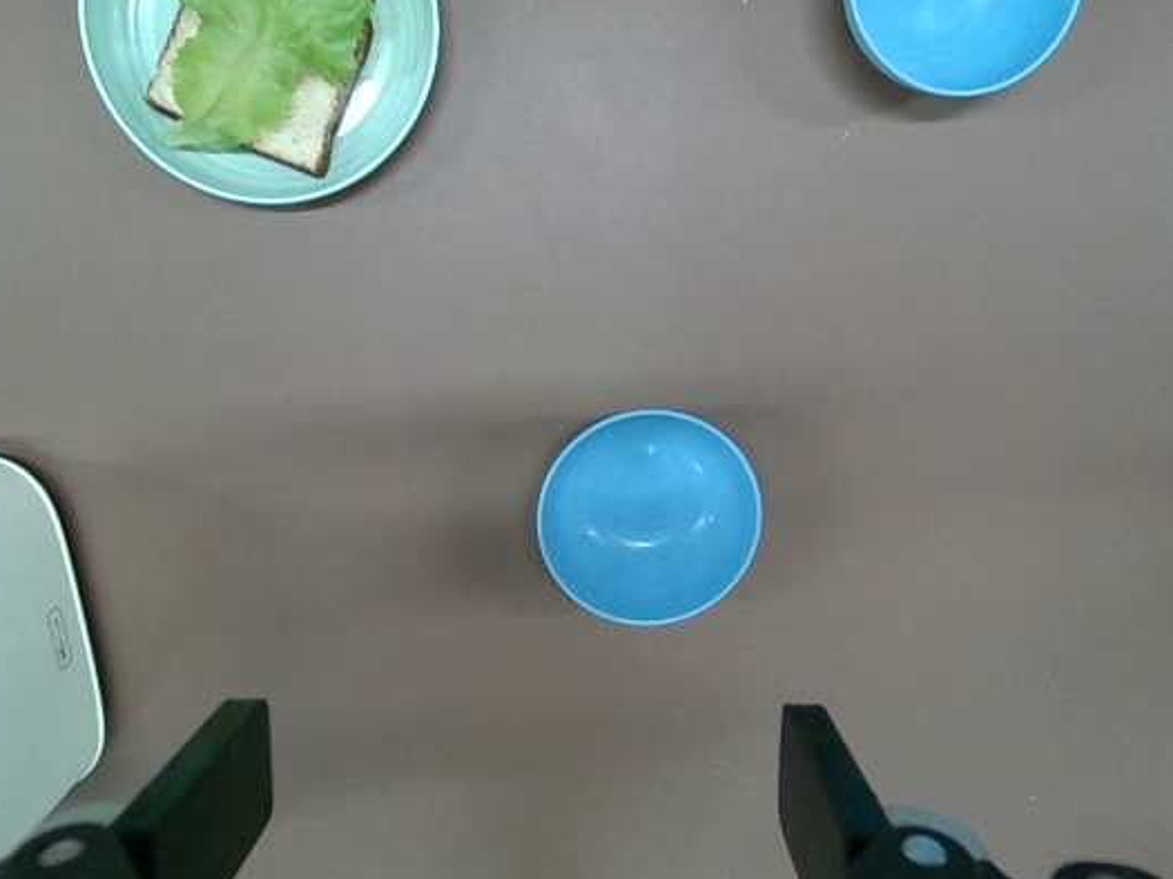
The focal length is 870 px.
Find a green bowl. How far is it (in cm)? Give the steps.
Pixel: (128, 5)
Endpoints: (81, 29), (438, 29)
Apparent size = 438 − 81 = 357 px
True size ≈ 19.8 cm
Depth = focal length × true size ÷ apparent size = 870 × 19.8 ÷ 357 = 48.3 cm
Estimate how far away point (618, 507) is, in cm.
55.6
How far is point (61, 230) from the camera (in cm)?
51.7
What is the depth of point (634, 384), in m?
0.548
